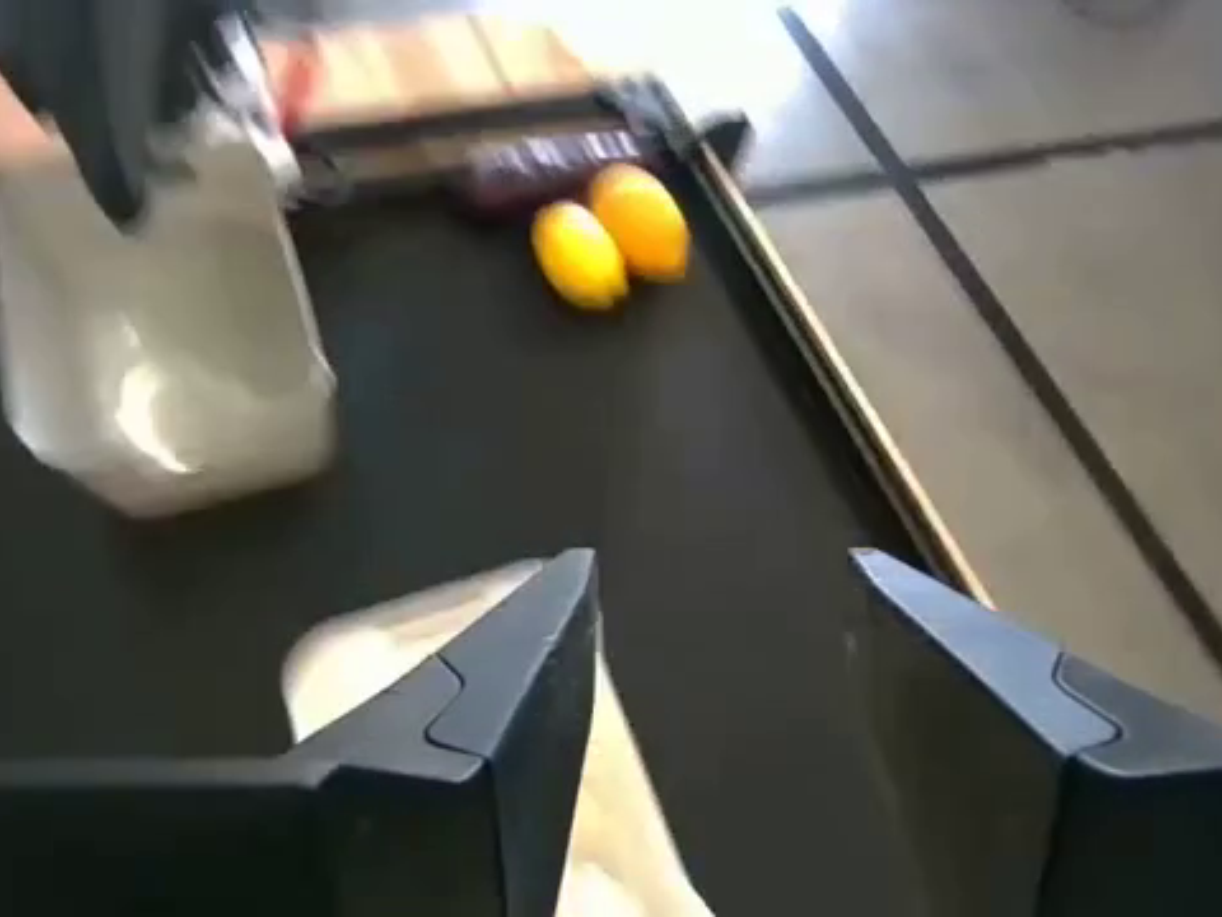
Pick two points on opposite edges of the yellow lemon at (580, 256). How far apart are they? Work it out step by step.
Real span ≈ 5.1 cm
Opposite edges: (546, 277), (612, 237)
Span in pixels = √((612 - 546)² + (277 - 237)²) = 77 px
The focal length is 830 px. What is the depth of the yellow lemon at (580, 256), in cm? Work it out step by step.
Distance from the camera = focal length · real span / span in pixels = 830 · 5.1 / 77 = 55.0 cm
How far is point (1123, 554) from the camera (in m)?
1.619
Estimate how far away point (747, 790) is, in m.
0.456
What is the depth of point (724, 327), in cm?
60.9
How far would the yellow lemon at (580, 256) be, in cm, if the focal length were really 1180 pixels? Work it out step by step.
Distance from the camera = focal length · real span / span in pixels = 1180 · 5.1 / 77 = 78.2 cm
